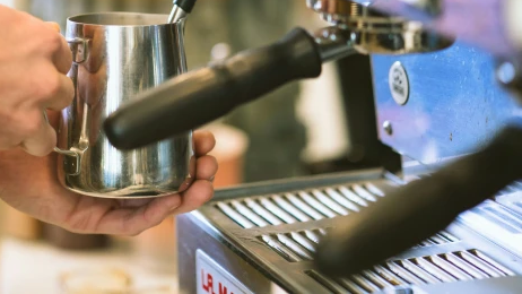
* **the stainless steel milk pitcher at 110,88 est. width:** 7.9 cm
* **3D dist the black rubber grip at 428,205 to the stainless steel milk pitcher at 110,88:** 29.1 cm
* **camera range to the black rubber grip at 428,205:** 75.9 cm
